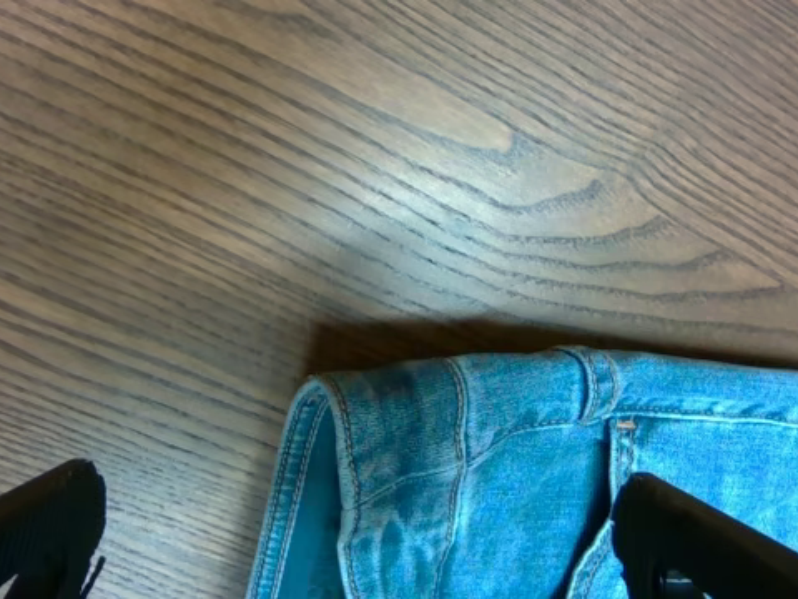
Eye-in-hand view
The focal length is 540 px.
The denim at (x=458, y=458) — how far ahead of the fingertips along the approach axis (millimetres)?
68 mm.
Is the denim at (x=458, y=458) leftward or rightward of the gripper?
Right.
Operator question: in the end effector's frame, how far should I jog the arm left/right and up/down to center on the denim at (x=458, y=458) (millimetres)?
32 mm to the right, 54 mm down.
